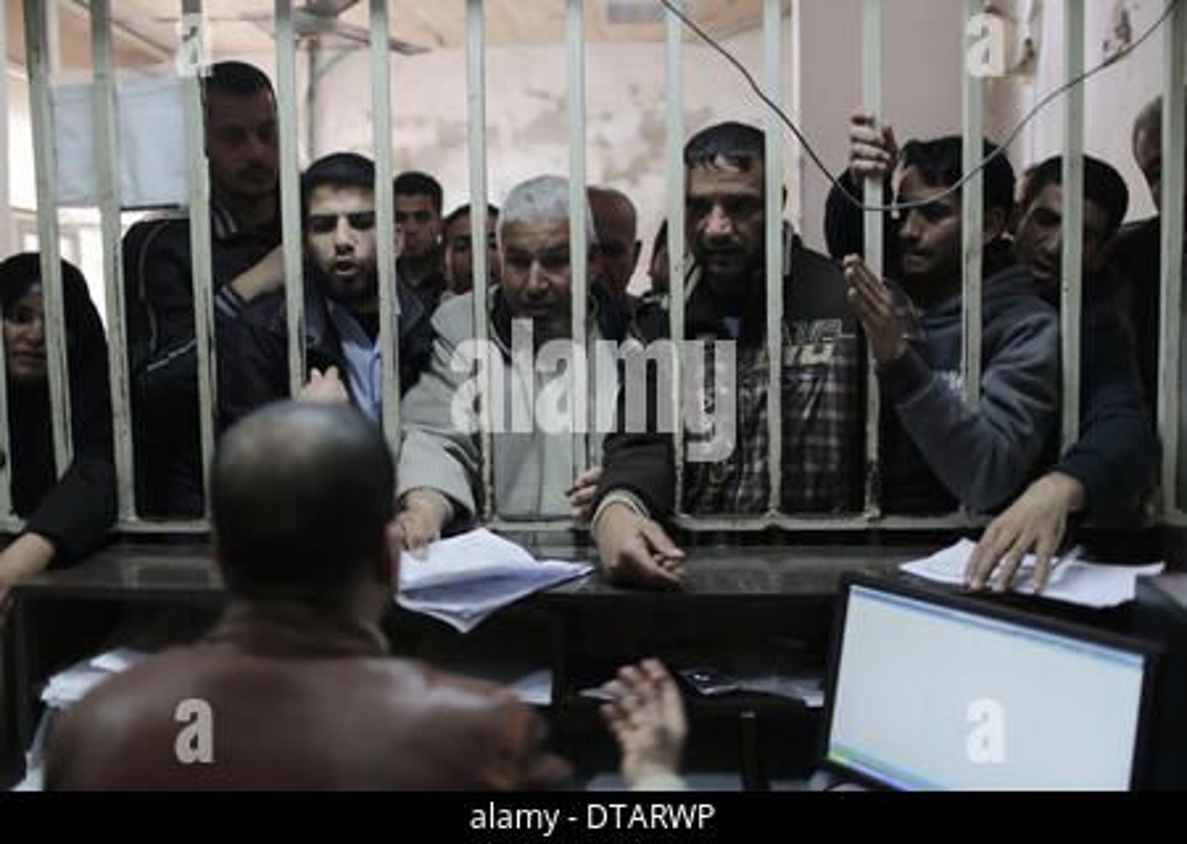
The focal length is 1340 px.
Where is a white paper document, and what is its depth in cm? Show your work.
Location: (1059, 581)
Edges: (906, 563), (1159, 573)
Apparent size = √((1159 - 906)² + (573 - 563)²) = 253 px
True size ≈ 34.3 cm
Depth = focal length × true size / apparent size = 1340 × 34.3 / 253 = 181.7 cm
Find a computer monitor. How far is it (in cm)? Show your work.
Location: (979, 694)
Edges: (829, 671), (1148, 723)
Apparent size = √((1148 - 829)² + (723 - 671)²) = 323 px
True size ≈ 40.7 cm
Depth = focal length × true size / apparent size = 1340 × 40.7 / 323 = 168.8 cm
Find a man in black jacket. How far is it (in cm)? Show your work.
Location: (172, 283)
Edges: (141, 510), (251, 67)
Apparent size = √((251 - 141)² + (510 - 67)²) = 456 px
True size ≈ 75.8 cm
Depth = focal length × true size / apparent size = 1340 × 75.8 / 456 = 222.7 cm
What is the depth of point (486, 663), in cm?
195.6
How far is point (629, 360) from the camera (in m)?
2.061
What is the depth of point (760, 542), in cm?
207.2
